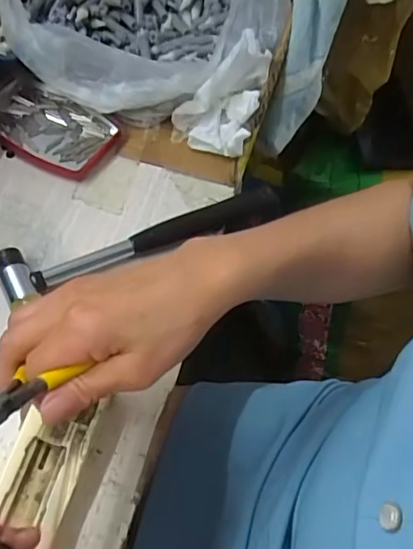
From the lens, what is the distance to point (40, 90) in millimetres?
485

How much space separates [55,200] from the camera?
17.18 inches

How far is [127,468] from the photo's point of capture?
34.3 centimetres

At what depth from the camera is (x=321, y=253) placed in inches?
12.96

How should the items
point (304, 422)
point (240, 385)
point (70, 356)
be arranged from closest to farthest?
point (70, 356) → point (304, 422) → point (240, 385)

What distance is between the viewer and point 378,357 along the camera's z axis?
3.268 feet

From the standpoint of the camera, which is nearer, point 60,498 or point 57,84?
point 60,498

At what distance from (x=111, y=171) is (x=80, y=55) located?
0.329 ft

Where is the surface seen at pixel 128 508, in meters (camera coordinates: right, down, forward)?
(-0.050, 0.147, 0.332)

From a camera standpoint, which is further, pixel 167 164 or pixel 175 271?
pixel 167 164

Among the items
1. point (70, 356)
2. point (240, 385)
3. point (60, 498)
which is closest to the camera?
point (70, 356)

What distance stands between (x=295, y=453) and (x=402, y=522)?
169 millimetres

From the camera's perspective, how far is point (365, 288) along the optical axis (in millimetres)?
376

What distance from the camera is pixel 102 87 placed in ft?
1.493

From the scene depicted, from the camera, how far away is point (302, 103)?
516mm

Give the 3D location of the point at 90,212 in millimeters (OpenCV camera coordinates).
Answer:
(-97, -52, 435)

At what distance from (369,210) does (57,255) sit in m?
0.229

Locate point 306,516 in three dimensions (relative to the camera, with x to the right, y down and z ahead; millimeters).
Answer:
(64, 159, 361)

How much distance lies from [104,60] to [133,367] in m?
0.299

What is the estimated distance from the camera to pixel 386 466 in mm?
261

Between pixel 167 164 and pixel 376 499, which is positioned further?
pixel 167 164

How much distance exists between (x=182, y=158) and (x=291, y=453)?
265 millimetres

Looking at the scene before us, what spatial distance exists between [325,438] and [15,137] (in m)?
0.354
